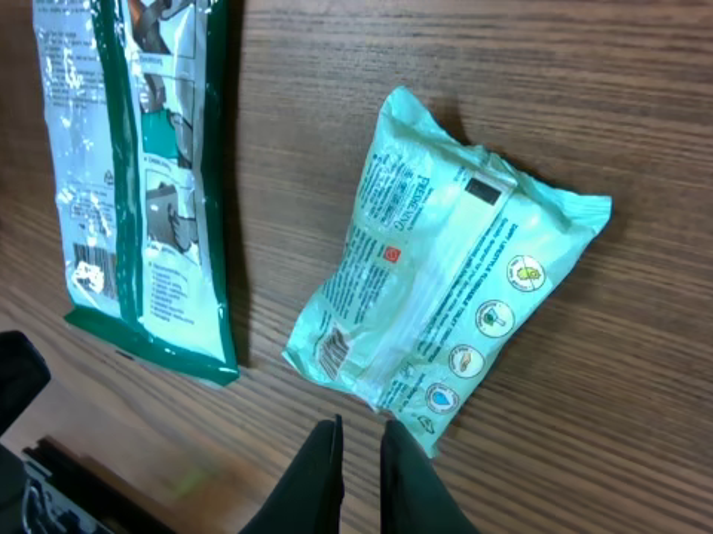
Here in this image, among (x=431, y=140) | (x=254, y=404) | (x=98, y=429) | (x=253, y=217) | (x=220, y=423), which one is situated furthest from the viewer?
(x=98, y=429)

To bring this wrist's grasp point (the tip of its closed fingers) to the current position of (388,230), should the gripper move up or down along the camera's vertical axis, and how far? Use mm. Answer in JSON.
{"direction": "up", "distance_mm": 47}

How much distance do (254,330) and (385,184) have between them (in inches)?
5.07

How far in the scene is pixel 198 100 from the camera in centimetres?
21.0

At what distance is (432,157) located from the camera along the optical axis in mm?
155

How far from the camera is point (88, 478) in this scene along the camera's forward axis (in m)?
0.415

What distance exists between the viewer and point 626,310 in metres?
0.161

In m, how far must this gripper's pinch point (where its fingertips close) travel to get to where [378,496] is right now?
0.173

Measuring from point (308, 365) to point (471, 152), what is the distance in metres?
0.121

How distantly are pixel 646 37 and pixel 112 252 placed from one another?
27.3cm

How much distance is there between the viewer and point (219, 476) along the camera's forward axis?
1.039ft

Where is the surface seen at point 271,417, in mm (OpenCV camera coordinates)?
(-48, 85, 272)

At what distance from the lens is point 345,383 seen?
0.660ft

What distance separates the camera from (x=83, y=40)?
23.9cm

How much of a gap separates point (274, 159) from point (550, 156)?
11.8 centimetres

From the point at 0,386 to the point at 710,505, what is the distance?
23.4cm

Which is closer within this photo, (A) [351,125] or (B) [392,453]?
(B) [392,453]

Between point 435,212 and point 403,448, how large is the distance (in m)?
0.095

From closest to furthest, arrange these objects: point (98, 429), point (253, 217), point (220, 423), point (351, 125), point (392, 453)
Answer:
1. point (392, 453)
2. point (351, 125)
3. point (253, 217)
4. point (220, 423)
5. point (98, 429)

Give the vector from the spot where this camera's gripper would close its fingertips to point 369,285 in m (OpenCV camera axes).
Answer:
(0.004, -0.028, 0.081)

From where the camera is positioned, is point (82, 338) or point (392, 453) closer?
point (392, 453)

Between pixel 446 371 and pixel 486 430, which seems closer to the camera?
pixel 446 371

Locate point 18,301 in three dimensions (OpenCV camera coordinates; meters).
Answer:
(-0.275, 0.028, 0.391)

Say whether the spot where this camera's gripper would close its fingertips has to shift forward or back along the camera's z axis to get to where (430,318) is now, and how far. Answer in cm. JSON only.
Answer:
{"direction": "forward", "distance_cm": 7.8}

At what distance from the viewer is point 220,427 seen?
0.982 feet

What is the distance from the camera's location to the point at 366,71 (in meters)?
0.183

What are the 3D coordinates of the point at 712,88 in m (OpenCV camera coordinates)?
(0.100, -0.050, 0.133)
